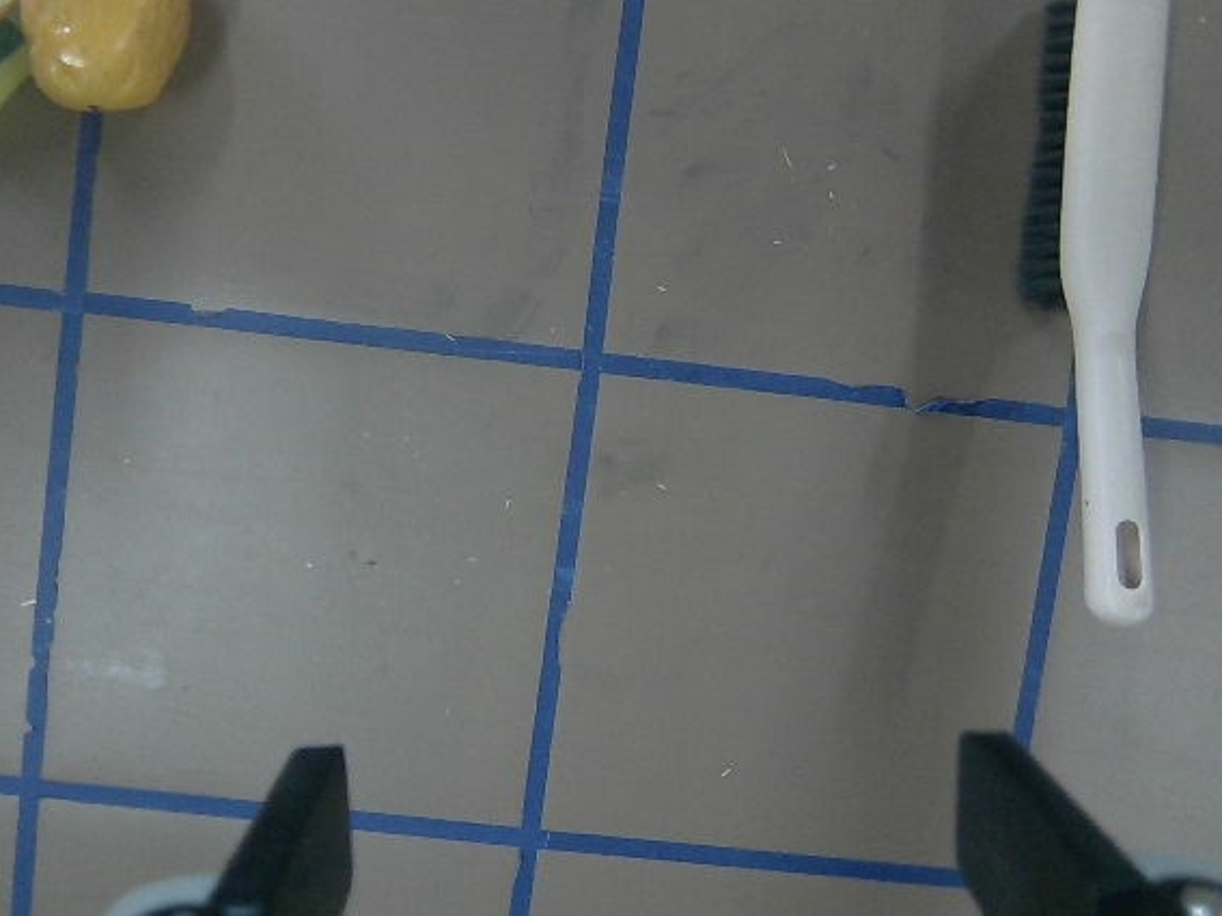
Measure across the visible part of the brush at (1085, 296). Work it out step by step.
Real span ≈ 5.5 cm
Edges: (1026, 295), (1140, 298)
Span in the image = √((1140 − 1026)² + (298 − 295)²) = 114 px
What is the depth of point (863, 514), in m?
0.487
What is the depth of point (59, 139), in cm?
46.3
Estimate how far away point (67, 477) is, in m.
0.474
